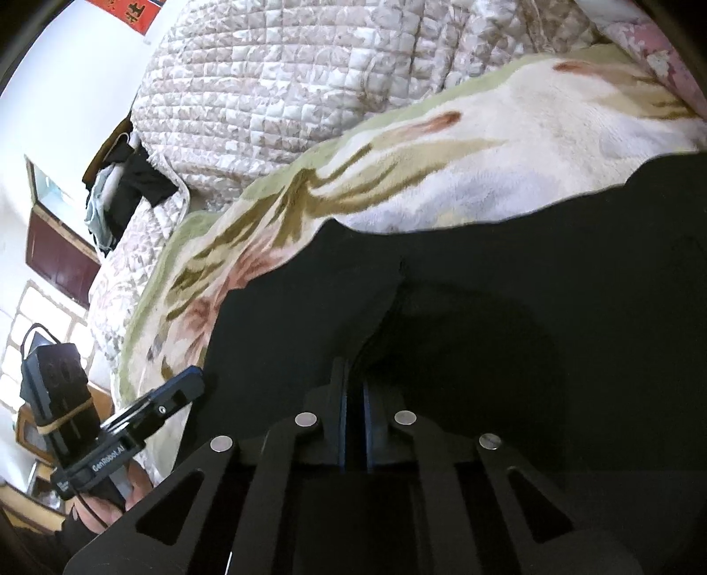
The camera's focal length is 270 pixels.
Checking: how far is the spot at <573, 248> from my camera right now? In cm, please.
8.6 cm.
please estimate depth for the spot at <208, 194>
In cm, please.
54.0 cm.
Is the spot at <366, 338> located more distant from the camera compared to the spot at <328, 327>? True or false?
False.
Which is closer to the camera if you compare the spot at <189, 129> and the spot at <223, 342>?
The spot at <223, 342>.
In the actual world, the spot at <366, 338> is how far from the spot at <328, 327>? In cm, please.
2.8 cm.
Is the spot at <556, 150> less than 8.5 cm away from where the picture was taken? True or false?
False.
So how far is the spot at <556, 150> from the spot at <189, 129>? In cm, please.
62.0 cm.
